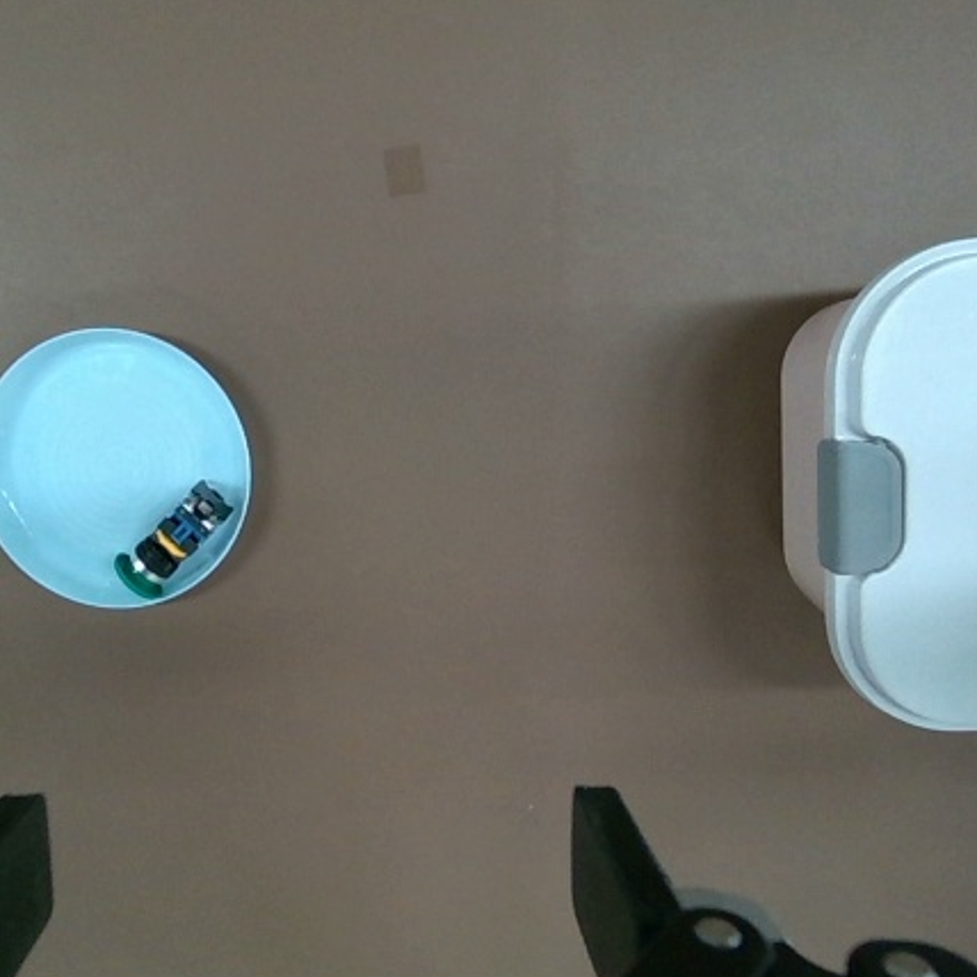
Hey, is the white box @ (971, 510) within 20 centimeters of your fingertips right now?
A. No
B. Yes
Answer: A
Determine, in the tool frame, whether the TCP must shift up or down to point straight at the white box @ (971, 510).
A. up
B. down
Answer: A
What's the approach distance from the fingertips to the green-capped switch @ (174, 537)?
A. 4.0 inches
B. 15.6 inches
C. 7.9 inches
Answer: B
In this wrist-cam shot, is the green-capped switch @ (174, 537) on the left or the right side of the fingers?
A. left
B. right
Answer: A
